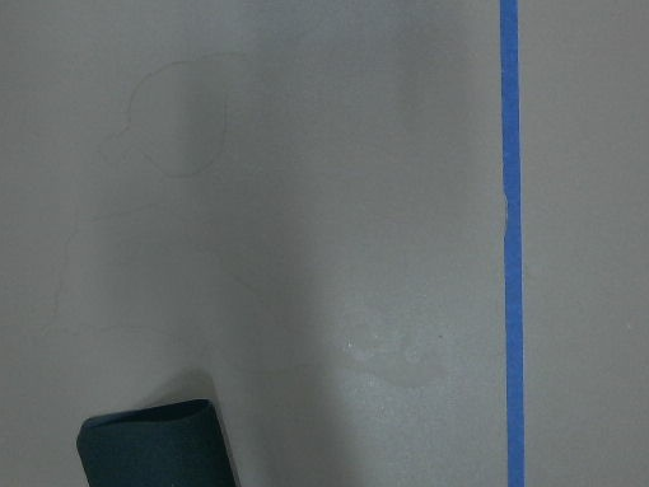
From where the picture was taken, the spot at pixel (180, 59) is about 34.6cm away.
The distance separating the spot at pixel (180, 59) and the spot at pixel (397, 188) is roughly 15.2cm.
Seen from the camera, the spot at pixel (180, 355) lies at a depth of 36.9cm.
